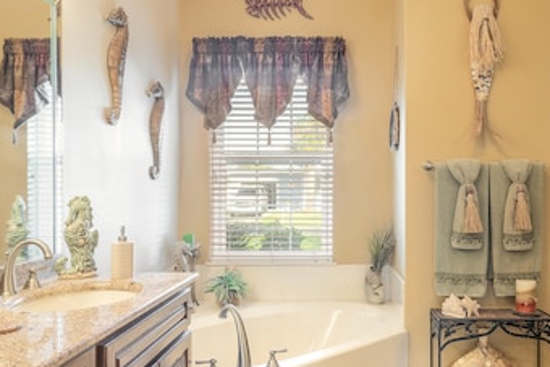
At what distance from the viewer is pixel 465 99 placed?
2758 mm

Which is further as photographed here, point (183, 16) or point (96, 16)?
point (183, 16)

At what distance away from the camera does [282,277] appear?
12.2 feet

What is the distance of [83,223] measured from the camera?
213cm

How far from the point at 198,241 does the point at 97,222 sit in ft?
4.25

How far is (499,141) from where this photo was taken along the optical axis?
107 inches

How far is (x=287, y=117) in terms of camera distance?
378cm

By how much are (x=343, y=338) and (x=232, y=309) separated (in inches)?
51.2

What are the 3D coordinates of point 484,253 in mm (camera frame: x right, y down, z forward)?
(1152, 383, 2640)

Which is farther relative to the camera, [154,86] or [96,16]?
[154,86]

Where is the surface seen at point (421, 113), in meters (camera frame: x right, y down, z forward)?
(0.84, -0.40, 2.80)

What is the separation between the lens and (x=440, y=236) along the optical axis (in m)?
2.69

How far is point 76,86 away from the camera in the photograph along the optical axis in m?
2.37

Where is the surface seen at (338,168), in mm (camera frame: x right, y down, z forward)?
(486, -107, 3726)

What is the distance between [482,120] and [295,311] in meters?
1.76

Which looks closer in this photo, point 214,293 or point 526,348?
point 526,348

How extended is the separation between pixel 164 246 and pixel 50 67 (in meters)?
1.62

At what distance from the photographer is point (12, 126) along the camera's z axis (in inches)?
75.0

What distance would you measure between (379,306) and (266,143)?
144 centimetres

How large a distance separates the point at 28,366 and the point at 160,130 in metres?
2.41

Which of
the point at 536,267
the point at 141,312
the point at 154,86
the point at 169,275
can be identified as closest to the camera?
the point at 141,312

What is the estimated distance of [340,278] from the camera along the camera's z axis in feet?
12.0

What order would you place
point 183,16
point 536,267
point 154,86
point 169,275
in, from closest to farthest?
1. point 169,275
2. point 536,267
3. point 154,86
4. point 183,16
